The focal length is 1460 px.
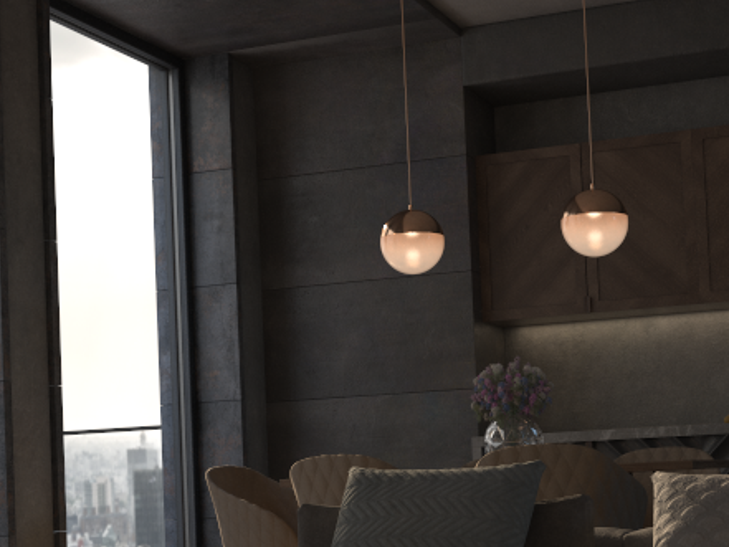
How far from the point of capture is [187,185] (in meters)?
7.77

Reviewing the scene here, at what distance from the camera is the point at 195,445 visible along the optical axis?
7.56 meters

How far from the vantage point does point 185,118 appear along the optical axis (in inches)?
308

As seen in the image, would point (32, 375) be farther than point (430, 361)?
No

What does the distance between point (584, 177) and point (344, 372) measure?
1.60m

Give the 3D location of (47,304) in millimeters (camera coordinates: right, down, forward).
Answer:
(-1303, 137, 6139)

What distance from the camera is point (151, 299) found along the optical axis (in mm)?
7396

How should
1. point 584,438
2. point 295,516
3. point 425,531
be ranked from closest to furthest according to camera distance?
point 425,531 → point 295,516 → point 584,438

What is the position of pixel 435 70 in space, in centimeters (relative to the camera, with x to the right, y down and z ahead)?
(37, -104, 765)

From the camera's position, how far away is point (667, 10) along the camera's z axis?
7193 mm

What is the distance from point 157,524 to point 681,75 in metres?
3.48

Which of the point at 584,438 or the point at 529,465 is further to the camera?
the point at 584,438

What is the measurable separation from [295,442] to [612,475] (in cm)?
361

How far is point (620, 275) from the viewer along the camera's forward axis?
727 cm

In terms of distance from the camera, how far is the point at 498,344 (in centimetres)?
774

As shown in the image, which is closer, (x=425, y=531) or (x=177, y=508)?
(x=425, y=531)

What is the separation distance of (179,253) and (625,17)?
101 inches

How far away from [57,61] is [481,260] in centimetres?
229

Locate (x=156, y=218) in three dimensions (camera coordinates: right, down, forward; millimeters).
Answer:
(-1045, -266, 7525)

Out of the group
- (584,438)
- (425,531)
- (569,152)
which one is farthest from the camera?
(569,152)

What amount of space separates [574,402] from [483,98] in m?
1.68

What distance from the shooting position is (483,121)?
784 centimetres

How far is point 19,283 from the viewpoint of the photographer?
236 inches
